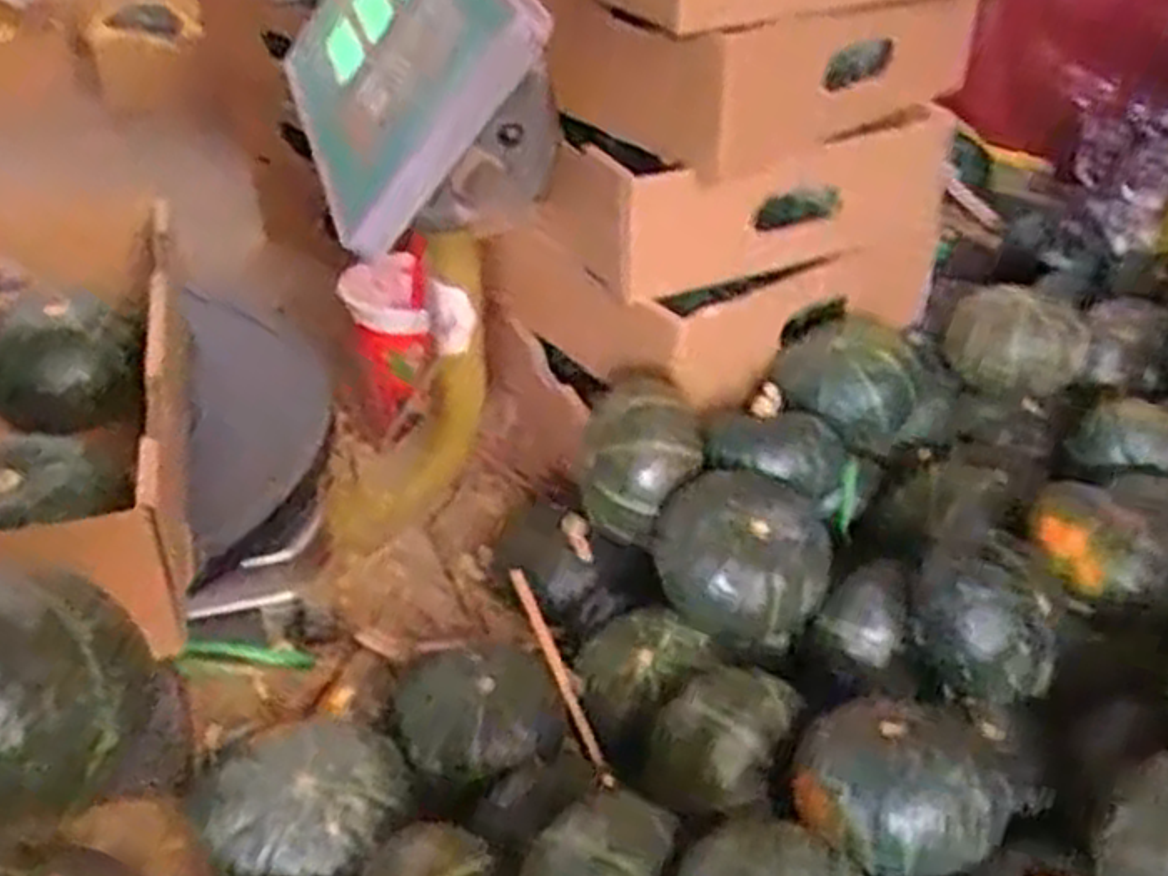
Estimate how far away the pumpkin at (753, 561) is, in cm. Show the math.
Edge pixels: (748, 469), (749, 654)
Real size: about 10.4 cm
Size in pixels = sqrt((749 - 748)^2 + (654 - 469)^2) = 185 px
Focal length: about 1210 px
Depth = focal length * real size / size in pixels = 1210 * 10.4 / 185 = 68.0 cm
